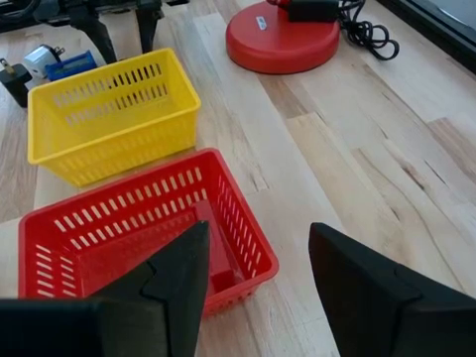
- To get the red basket at (89, 236) out of the picture by the shortest sideways route, do I slide it right or left?
- Left
- Which way should the red basket at (89, 236) slide to reach the farther side edge of the photo, right or left?
- Right
